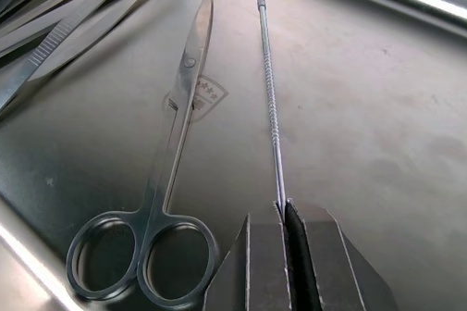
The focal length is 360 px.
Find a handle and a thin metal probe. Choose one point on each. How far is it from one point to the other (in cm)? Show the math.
Handle: at (103, 220), depth ≈ 11.8 cm
Thin metal probe: at (277, 159), depth ≈ 12.9 cm
Gap across the image ≈ 6.2 cm
Depth gap = 12.9 − 11.8 = 1.1 cm
Distance = √(gap across the image² + depth gap²) = √(6.2² + 1.1²) = 6.3 cm
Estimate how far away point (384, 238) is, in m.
0.113
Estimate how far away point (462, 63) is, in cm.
15.0
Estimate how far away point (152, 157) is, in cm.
13.1
